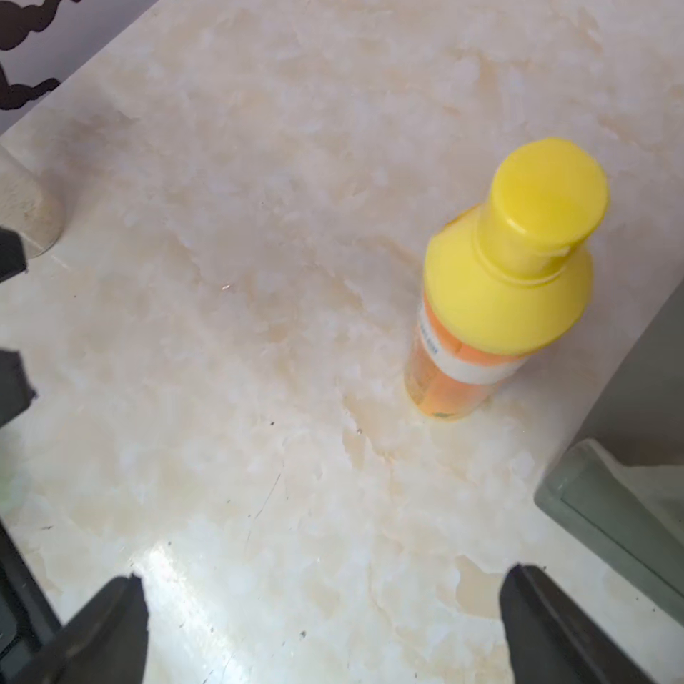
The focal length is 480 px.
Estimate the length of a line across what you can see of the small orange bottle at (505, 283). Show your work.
Real size ~ 4.9 cm
Edge pixels: (444, 227), (561, 334)
Size in the image = sqrt((561 - 444)**2 + (334 - 227)**2) = 159 px
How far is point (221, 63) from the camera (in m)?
0.457
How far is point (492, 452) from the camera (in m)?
0.327
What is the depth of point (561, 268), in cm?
13.8
